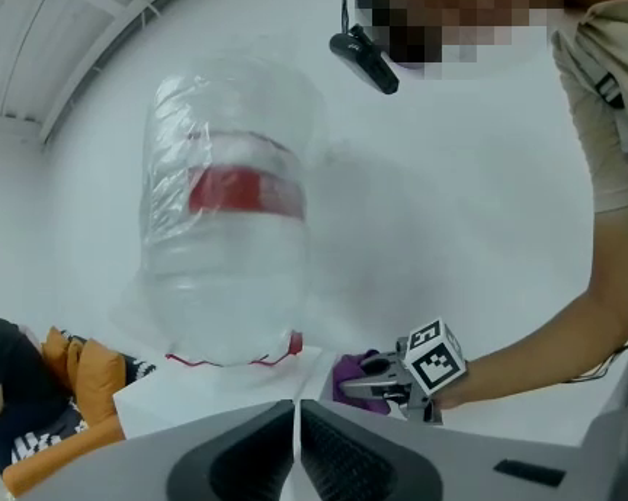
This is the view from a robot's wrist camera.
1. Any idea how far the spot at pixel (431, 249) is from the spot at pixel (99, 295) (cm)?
143.7 centimeters
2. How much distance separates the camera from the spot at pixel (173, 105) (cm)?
22.9 centimeters
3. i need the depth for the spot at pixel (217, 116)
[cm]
23.3 centimeters
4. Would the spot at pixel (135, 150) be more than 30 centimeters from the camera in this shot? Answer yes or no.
yes
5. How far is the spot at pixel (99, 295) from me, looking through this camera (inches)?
32.7 inches
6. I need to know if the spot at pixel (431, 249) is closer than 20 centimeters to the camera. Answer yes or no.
no
